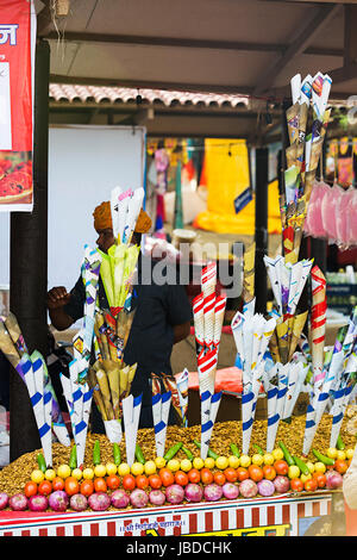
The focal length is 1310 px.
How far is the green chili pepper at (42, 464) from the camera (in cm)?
397.5
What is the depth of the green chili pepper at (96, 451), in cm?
407.2
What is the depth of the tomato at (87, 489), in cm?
385.9
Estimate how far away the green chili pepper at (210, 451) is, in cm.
417.6
